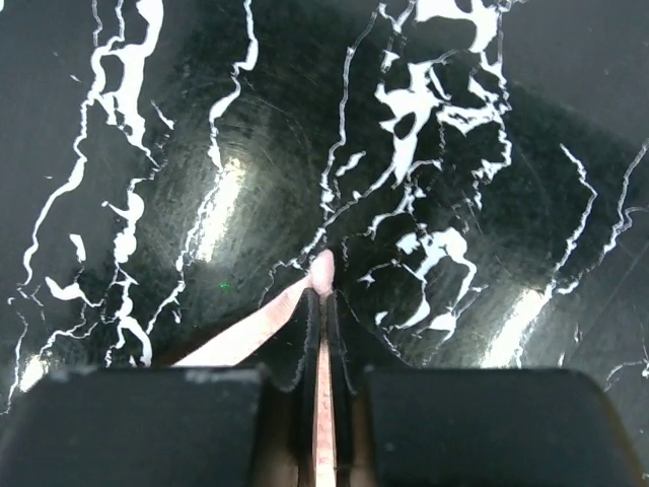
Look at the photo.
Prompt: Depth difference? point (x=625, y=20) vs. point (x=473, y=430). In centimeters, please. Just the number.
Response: 9.4

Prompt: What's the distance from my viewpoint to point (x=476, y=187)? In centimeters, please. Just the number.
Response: 13.9

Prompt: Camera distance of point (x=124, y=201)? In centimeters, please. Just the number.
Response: 15.1

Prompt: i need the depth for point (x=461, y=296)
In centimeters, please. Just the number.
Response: 14.8

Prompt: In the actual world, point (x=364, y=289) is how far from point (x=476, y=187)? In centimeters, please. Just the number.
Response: 5.5

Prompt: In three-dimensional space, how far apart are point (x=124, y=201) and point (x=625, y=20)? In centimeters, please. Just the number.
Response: 18.2

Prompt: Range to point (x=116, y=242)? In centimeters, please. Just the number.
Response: 15.5

